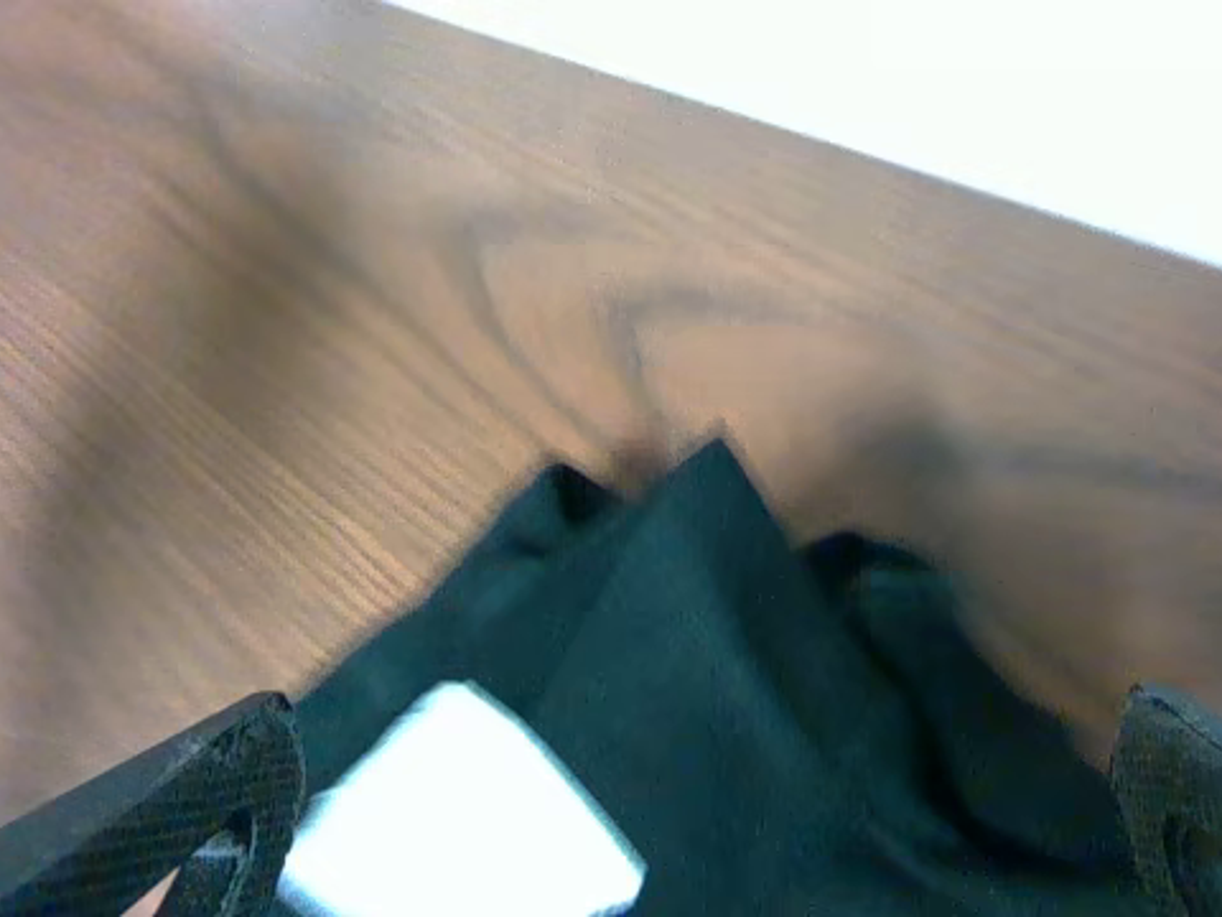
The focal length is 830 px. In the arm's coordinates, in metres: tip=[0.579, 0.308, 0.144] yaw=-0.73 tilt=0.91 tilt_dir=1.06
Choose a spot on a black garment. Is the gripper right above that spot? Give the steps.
Black garment: at (762, 785)
Going straight down, the gripper lands at: (813, 801)
Offset right in the image ~ -0.009 m
Offset up in the image ~ 0.003 m
Image right, in the arm's axes = (cos(yaw), sin(yaw)) = (cos(-0.73), sin(-0.73)) = (0.745, -0.667)
Image up, in the arm's axes = (-sin(yaw), cos(yaw)) = (0.667, 0.745)
Move = offset right * image right + offset up * image up = -0.009 * (0.745, -0.667) + 0.003 * (0.667, 0.745) = (-0.005, 0.008) m
Goal = tip + move = (0.579, 0.308) + (-0.005, 0.008) = (0.574, 0.316) m
Length of the move = sqrt((-0.005)**2 + 0.008**2) = 0.009 m
Lined up (within 0.02 m)? 0.009 < 0.02, so yes
